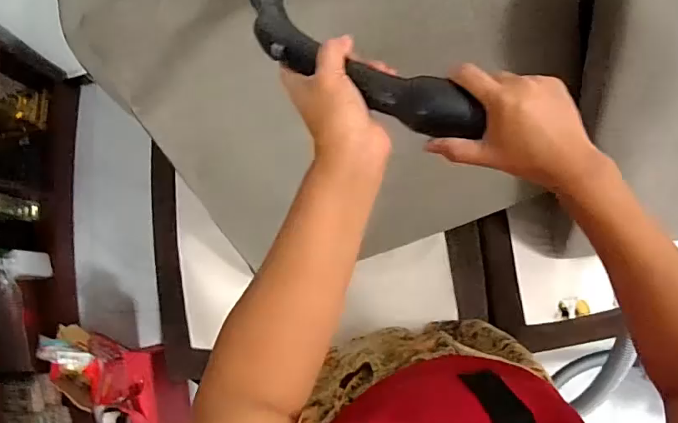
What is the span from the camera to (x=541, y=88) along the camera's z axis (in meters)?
0.38

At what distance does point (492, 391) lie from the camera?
40.7 centimetres

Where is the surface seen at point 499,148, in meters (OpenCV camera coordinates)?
(0.127, -0.050, 0.391)

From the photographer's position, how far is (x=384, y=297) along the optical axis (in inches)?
43.77

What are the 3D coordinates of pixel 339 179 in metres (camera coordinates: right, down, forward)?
(0.000, -0.025, 0.391)

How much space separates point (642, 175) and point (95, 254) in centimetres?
164.5

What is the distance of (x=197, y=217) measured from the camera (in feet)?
4.18

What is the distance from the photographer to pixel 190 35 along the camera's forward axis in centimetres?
71.6

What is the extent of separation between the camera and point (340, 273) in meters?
0.41

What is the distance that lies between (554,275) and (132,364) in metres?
1.11

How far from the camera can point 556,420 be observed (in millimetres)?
380

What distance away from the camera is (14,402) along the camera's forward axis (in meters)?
1.16

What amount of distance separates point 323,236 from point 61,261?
145.9 cm

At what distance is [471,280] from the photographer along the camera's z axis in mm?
1159

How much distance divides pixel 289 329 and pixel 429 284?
2.585 ft

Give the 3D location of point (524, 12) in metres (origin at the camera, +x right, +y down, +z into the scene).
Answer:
(0.290, -0.321, 0.738)

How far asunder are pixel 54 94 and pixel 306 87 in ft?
4.87
